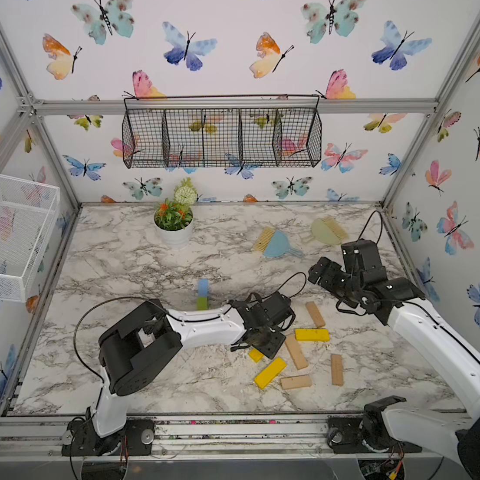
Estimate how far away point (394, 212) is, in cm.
124.2
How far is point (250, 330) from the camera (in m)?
0.627
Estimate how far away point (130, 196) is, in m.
1.249
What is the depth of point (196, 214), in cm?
121.6
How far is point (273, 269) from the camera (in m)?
1.050
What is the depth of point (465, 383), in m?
0.443
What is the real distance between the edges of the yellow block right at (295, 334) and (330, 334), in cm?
9.7
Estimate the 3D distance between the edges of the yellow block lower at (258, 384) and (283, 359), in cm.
9.1
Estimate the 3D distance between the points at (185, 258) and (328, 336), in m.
0.493
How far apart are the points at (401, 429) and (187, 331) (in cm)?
46.8
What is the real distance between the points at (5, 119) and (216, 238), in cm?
71.0
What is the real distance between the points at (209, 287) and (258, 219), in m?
0.334
